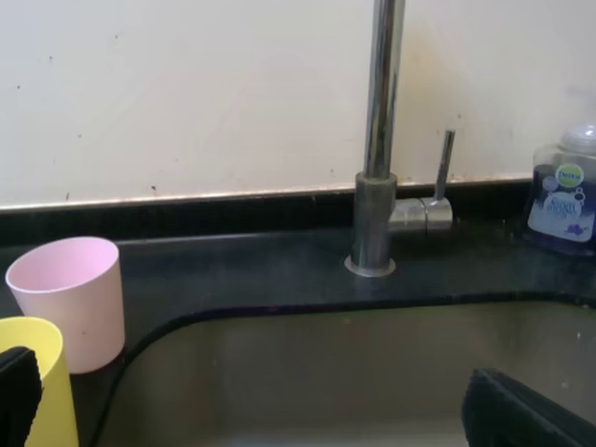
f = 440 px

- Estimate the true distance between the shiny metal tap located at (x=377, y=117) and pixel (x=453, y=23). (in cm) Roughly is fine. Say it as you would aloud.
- Seventeen centimetres.
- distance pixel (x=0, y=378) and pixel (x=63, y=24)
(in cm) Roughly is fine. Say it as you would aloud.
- Forty-four centimetres.
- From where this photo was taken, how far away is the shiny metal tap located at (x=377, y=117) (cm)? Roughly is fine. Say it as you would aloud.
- Thirty-eight centimetres.
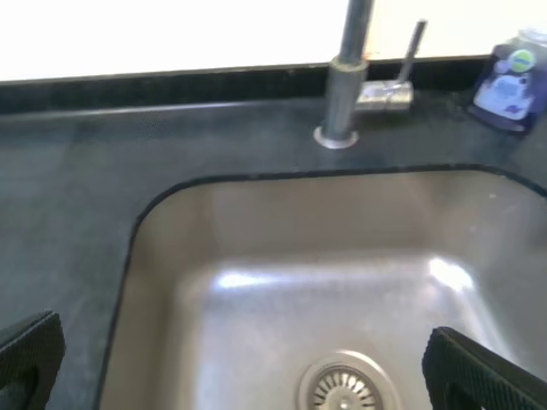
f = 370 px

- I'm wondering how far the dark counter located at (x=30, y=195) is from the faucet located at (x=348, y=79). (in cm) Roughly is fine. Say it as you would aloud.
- Thirty-five centimetres.
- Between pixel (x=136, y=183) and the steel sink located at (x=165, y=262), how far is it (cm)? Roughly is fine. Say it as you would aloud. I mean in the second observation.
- Nine centimetres.
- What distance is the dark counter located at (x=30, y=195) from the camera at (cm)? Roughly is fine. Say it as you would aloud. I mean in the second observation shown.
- Thirty-seven centimetres.
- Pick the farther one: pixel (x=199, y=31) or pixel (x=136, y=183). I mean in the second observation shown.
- Pixel (x=199, y=31).
